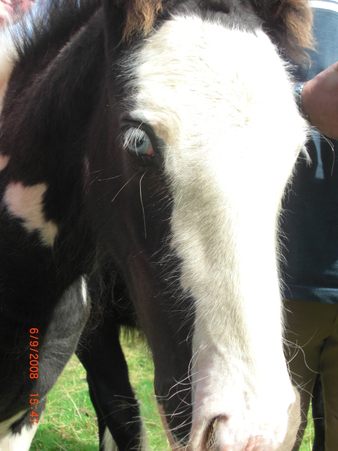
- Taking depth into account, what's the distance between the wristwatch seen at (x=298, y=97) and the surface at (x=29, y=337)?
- Roughly 0.568 m
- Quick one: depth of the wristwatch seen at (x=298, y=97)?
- Roughly 1.017 m
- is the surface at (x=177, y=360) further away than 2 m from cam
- No
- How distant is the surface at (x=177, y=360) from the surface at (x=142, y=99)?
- Roughly 0.330 m
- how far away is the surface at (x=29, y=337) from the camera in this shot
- Roughly 1.078 m
